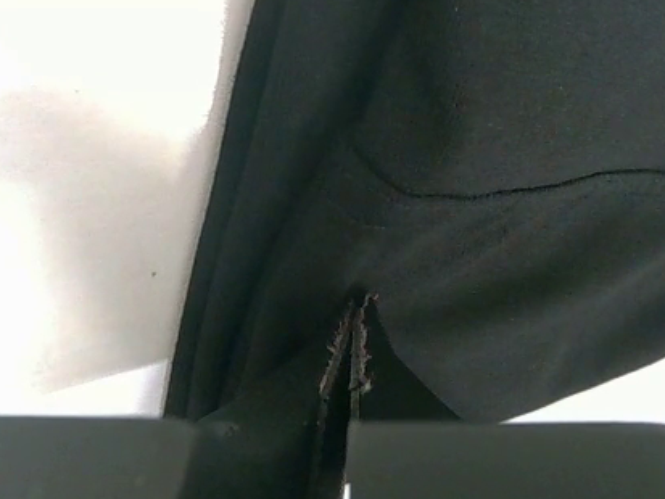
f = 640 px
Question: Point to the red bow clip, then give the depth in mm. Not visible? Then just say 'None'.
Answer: None

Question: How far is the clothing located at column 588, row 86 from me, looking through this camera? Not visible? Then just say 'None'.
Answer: 133 millimetres

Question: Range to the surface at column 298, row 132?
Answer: 110 millimetres

